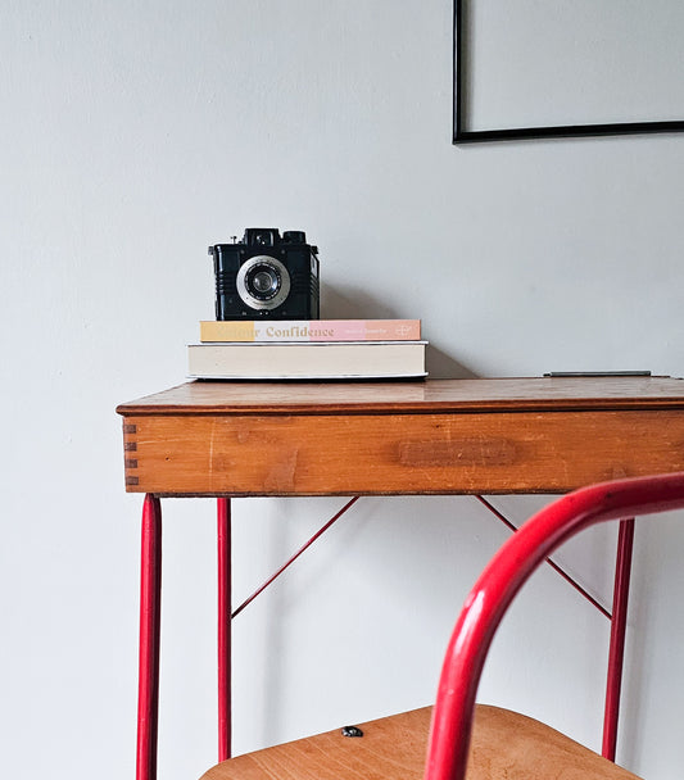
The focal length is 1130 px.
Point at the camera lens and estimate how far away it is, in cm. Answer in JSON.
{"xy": [263, 282], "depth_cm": 116.6}
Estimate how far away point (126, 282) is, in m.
1.34
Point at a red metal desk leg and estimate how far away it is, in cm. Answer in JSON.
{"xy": [225, 626], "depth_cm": 133.1}
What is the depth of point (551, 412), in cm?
93.6
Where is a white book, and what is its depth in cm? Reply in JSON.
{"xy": [308, 359], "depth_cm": 109.8}
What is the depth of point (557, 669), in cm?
137.3
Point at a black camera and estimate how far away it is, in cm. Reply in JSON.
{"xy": [266, 276], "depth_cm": 116.5}
